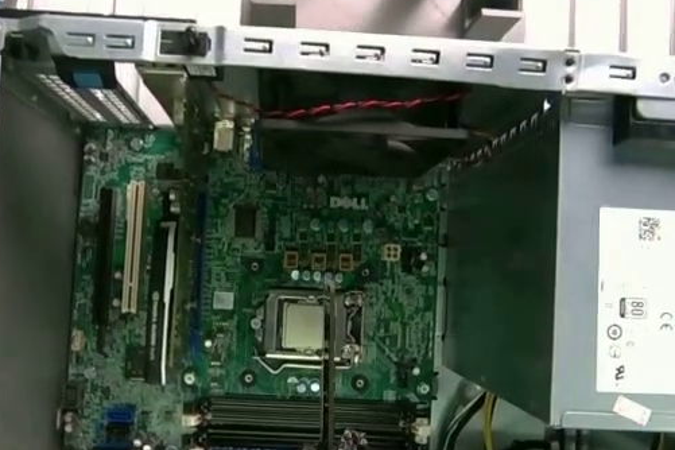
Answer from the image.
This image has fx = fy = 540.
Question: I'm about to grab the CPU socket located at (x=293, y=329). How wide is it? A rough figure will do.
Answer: ~0.07 metres

